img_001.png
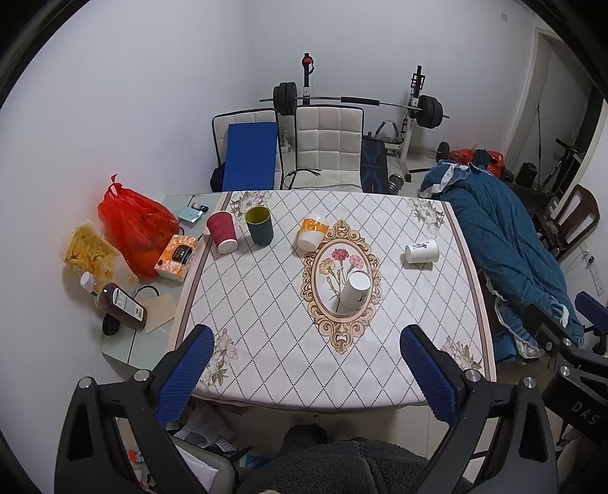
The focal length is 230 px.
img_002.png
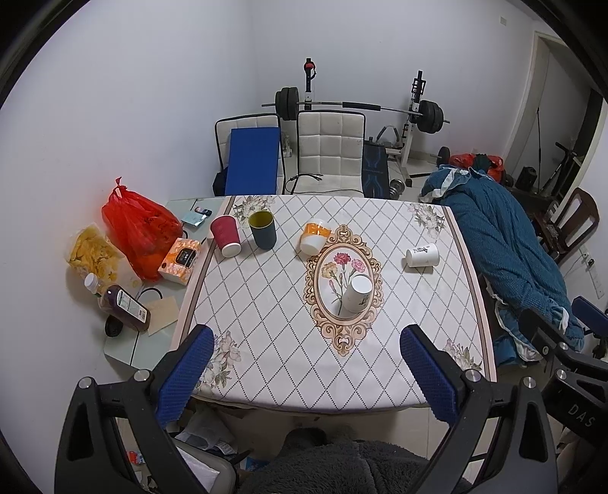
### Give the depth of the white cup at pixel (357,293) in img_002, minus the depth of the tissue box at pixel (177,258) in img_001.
-8.9 centimetres

